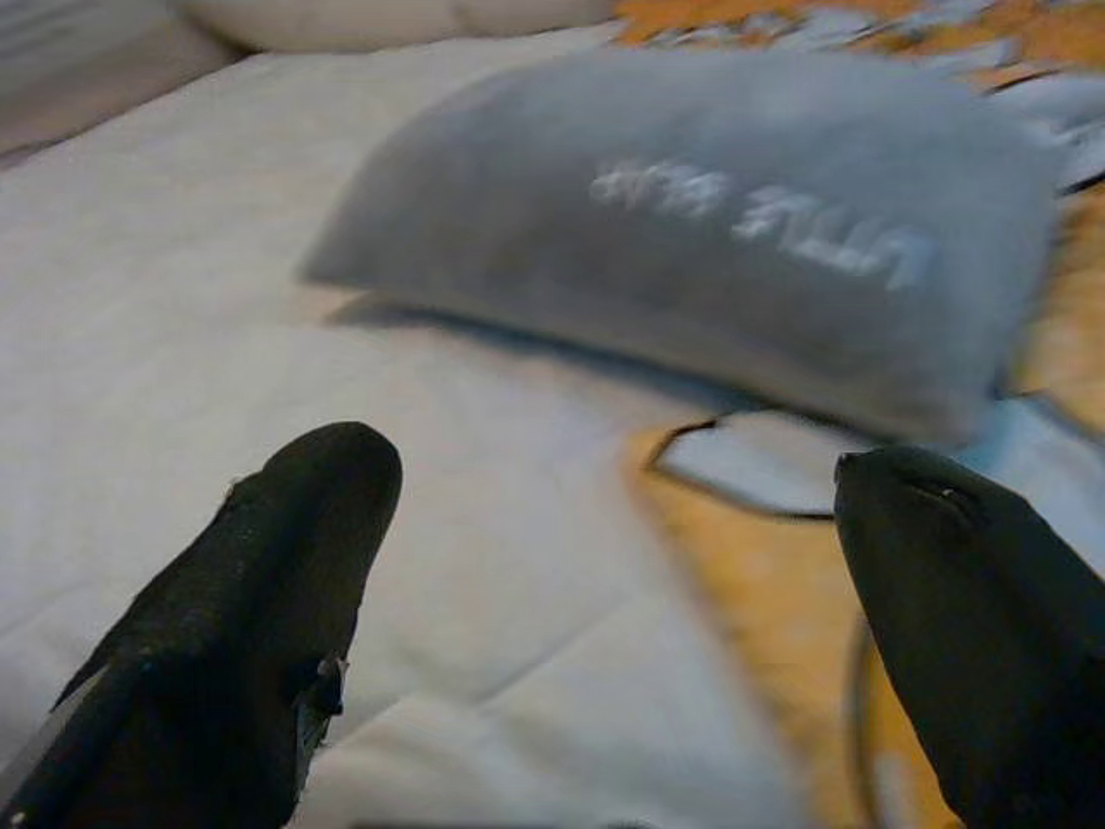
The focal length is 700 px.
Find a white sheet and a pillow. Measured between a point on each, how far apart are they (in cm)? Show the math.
White sheet: at (539, 681), depth ≈ 30.8 cm
Pillow: at (812, 232), depth ≈ 30.1 cm
Difference in the image plane ≈ 22.8 cm
Depth difference = 30.8 - 30.1 = 0.7 cm
Distance = sqrt(difference in the image plane^2 + depth difference^2) = sqrt(22.8^2 + 0.7^2) = 22.8 cm
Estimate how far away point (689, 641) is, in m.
0.300
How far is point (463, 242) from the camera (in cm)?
41.3
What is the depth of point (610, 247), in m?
0.356
